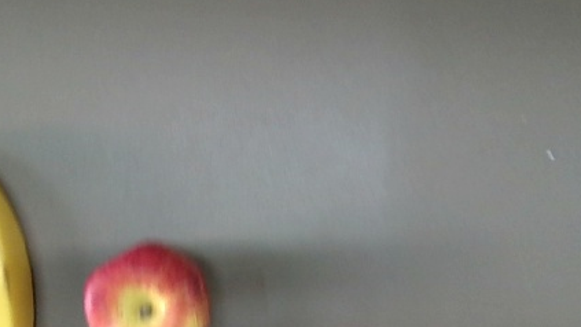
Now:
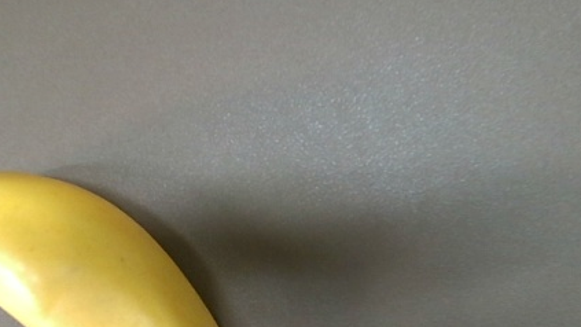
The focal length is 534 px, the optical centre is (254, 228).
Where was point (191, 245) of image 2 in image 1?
[17, 194]
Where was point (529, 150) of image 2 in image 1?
[171, 183]
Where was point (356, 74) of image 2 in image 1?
[105, 135]
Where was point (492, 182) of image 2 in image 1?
[154, 193]
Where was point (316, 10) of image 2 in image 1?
[94, 102]
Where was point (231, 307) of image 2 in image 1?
[30, 226]
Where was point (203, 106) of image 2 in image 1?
[35, 133]
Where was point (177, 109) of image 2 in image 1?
[23, 131]
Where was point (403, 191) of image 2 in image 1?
[116, 190]
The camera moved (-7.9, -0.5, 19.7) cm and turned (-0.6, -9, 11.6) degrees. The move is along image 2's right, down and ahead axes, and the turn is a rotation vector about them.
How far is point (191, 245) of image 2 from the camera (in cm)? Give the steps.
Same point in image 1: (17, 194)
Lens distortion: small
Without the rotation = (17, 194) rotated by (0.6, 9, -11.6) degrees = (109, 228)
Parallax in x = 109 - 191 = -82 px
Pixels from centre = 109 - 254 = -145 px
Depth = (focal length * move right - pixels from centre * move ahead) / parallax = (534 * (-7.9) - (-145) * 19.7) / (-82) = (-4218.6 - (-2856.5)) / (-82) = -1362.1 / (-82) = 16.6 cm
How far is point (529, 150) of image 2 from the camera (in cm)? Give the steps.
Same point in image 1: (171, 183)
Lens distortion: small
Without the rotation = (171, 183) rotated by (0.6, 9, -11.6) degrees = (247, 187)
Parallax in x = 247 - 529 = -282 px
Pixels from centre = 247 - 254 = -7 px
Depth = (focal length * move right - pixels from centre * move ahead) / parallax = (534 * (-7.9) - (-7) * 19.7) / (-282) = (-4218.6 - (-137.9)) / (-282) = -4080.7 / (-282) = 14.5 cm
